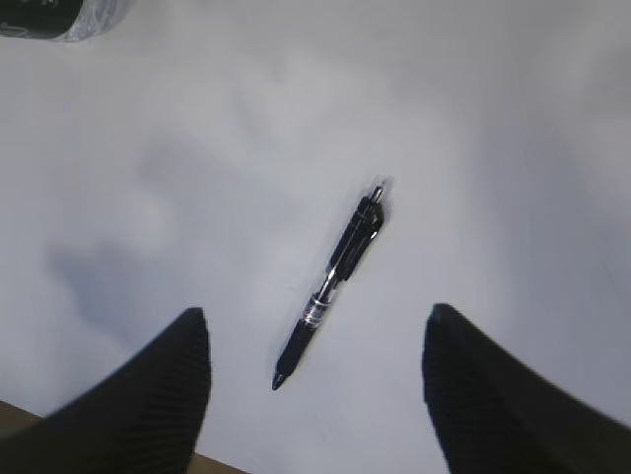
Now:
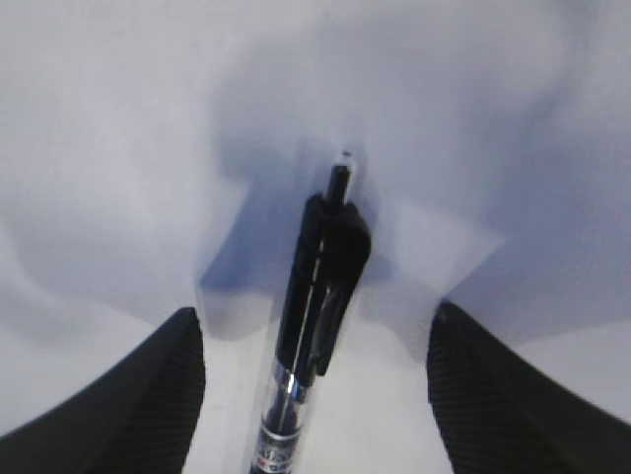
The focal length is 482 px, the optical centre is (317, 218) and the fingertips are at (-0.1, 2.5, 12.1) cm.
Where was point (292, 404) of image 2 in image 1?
[329, 287]
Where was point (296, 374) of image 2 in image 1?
[336, 271]
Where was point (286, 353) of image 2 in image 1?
[334, 259]
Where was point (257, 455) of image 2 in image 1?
[304, 312]
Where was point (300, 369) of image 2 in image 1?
[338, 269]
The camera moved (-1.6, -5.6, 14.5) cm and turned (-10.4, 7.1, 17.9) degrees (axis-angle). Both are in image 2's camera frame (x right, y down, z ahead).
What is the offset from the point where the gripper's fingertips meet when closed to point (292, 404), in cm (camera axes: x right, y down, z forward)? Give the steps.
In image 1: (329, 287)
Lens distortion: small
Corrected for the turn = (329, 287) rotated by (10.4, -7.1, -17.9) degrees = (277, 203)
Disparity in y = 203 - 404 = -201 px
Pixels from centre = 203 - 218 = -15 px
Depth = (focal length * move down - pixels from centre * move ahead) / disparity = (482 * (-5.6) - (-15) * 14.5) / (-201) = (-2699.2 - (-217.5)) / (-201) = -2481.7 / (-201) = 12.3 cm
Right of the camera = (x - centre x) * depth / focal length = (292 - 317) * 12.3 / 482 = -0.6 cm
Down from the camera = (y - centre y) * depth / focal length = (404 - 218) * 12.3 / 482 = 4.7 cm
Offset = (right, down, depth) - fingertips = (-0.6, 4.7, 12.3) - (-0.1, 2.5, 12.1) = (-0.5, 2.2, 0.2) cm
If I closed now, would that point be between the fingertips? no
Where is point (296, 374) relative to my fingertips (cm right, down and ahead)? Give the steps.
In image 1: (336, 271)
Lens distortion: small
Corrected for the turn = (336, 271) rotated by (10.4, -7.1, -17.9) degrees = (279, 185)
Disparity in y = 185 - 374 = -189 px
Pixels from centre = 185 - 218 = -33 px
Depth = (focal length * move down - pixels from centre * move ahead) / disparity = (482 * (-5.6) - (-33) * 14.5) / (-189) = (-2699.2 - (-478.5)) / (-189) = -2220.7 / (-189) = 11.7 cm
Right of the camera = (x - centre x) * depth / focal length = (296 - 317) * 11.7 / 482 = -0.5 cm
Down from the camera = (y - centre y) * depth / focal length = (374 - 218) * 11.7 / 482 = 3.8 cm
Offset = (right, down, depth) - fingertips = (-0.5, 3.8, 11.7) - (-0.1, 2.5, 12.1) = (-0.4, 1.3, -0.4) cm
If I closed now, would that point be between the fingertips? yes
